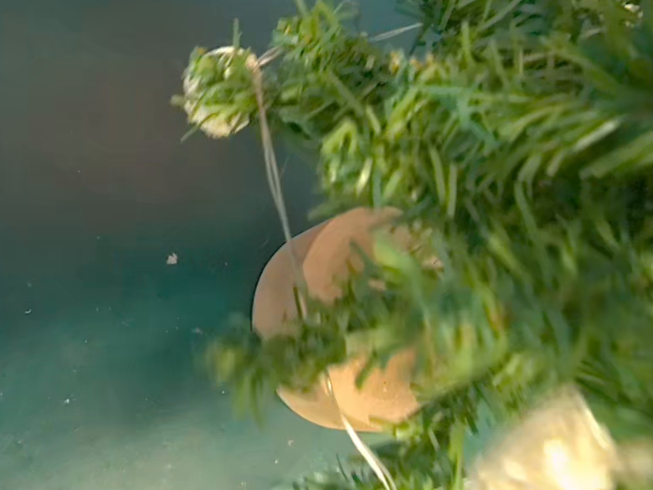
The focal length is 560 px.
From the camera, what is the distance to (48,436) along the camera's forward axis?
23.8cm

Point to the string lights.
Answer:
[272,170]

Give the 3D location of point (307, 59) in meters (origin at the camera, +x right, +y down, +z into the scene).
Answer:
(-0.008, -0.054, 0.176)

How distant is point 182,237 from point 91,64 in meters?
0.101

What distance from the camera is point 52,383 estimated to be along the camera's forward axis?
243 millimetres

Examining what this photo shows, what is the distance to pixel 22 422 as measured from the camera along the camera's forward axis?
23.3 cm

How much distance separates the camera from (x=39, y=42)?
26.7 centimetres

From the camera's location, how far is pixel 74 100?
0.892ft

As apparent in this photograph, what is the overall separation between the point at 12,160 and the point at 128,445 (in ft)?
0.463

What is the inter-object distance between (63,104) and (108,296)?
97mm

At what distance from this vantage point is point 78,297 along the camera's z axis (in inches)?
10.05

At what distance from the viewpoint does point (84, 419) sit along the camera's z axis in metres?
0.248

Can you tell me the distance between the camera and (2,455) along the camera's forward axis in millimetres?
226

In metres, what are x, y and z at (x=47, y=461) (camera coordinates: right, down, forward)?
(-0.127, 0.092, 0.236)
